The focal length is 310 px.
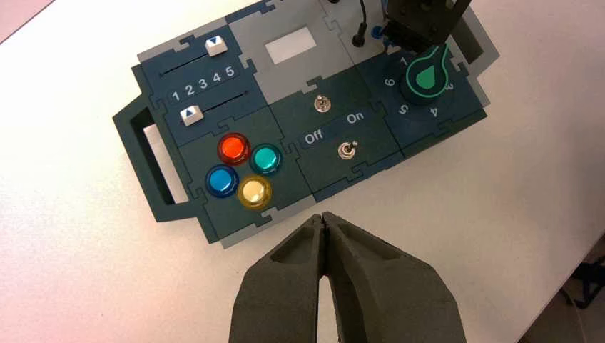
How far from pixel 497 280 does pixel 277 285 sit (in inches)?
15.96

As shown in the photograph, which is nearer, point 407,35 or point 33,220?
point 407,35

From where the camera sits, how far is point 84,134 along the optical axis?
1.216 ft

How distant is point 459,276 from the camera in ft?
1.238

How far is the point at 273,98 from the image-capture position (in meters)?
0.313

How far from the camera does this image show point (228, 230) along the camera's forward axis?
0.294m

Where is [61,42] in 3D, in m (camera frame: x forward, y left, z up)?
(0.382, 0.299, 0.163)

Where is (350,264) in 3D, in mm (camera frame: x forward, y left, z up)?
(91, -15, -27)

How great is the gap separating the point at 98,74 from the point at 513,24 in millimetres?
551

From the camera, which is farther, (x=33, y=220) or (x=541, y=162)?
(x=541, y=162)

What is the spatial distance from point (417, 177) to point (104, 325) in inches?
16.08

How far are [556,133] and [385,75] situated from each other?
0.267 meters

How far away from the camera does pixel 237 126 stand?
308 millimetres

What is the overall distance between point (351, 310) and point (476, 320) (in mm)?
356

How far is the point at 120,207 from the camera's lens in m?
0.364

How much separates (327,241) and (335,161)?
18.9 centimetres

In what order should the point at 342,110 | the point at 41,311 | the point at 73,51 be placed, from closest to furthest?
the point at 342,110 < the point at 41,311 < the point at 73,51

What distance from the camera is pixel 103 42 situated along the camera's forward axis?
384 mm

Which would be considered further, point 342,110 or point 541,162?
point 541,162

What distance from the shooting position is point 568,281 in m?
0.393

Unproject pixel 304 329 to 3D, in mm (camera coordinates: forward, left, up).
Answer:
(68, -1, -35)

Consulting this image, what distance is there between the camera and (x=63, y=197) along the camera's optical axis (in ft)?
1.185

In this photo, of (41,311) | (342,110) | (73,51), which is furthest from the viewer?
(73,51)
